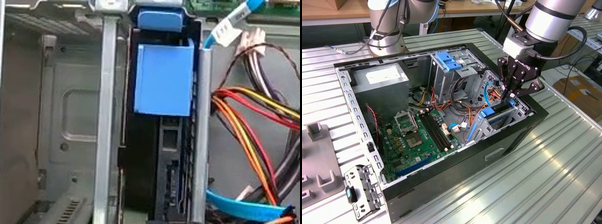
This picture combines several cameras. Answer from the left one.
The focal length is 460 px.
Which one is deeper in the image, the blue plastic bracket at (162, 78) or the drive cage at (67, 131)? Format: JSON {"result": "drive cage"}
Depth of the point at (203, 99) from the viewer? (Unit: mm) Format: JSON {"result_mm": 184}
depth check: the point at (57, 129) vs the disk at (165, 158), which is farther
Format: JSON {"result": "point at (57, 129)"}
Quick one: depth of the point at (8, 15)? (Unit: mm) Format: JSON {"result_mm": 207}
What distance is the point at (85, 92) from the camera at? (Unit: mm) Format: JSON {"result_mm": 331}
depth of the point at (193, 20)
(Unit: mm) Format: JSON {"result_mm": 179}
